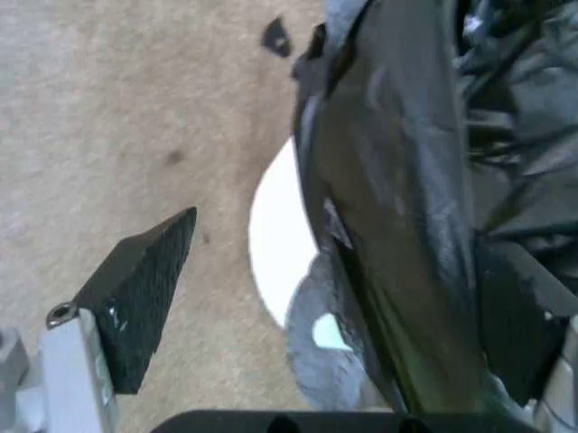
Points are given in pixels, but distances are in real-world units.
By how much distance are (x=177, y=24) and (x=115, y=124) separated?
12.7cm

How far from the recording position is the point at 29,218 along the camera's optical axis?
0.270 m

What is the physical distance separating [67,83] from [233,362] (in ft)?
0.949

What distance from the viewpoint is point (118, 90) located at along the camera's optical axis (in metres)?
0.329

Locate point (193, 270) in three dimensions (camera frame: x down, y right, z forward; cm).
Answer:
(4.4, -10.6, 33.0)

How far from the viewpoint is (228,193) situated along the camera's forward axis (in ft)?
1.209

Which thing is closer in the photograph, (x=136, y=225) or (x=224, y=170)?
(x=136, y=225)

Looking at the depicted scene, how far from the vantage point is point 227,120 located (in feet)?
1.256

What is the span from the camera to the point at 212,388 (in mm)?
316

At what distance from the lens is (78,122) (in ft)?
1.006

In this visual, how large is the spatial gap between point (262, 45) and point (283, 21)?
0.053 meters

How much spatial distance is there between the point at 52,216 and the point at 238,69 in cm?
25.2

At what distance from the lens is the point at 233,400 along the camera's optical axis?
0.324m

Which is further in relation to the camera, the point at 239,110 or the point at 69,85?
the point at 239,110

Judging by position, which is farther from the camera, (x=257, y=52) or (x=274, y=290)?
(x=257, y=52)

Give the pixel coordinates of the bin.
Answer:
(275, 236)

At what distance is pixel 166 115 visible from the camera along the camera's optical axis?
0.349m

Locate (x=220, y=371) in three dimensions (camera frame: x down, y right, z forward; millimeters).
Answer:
(127, -74, 323)
